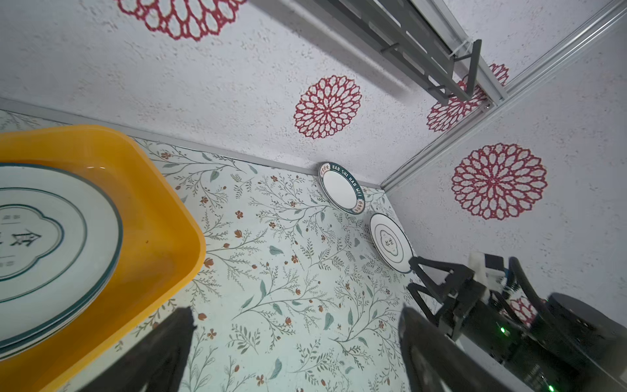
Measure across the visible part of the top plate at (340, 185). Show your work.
True size ~ 18.3 cm
Opposite edges: (321, 164), (361, 212)
Size in the image = sqrt((361 - 321)**2 + (212 - 164)**2) = 62 px
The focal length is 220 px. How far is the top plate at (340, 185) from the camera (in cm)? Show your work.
Depth = focal length * true size / size in the image = 220 * 18.3 / 62 = 64.9 cm
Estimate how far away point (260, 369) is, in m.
0.317
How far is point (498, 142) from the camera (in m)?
0.640
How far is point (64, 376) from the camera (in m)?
0.177
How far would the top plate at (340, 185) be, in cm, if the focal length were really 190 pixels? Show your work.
Depth = focal length * true size / size in the image = 190 * 18.3 / 62 = 56.1 cm
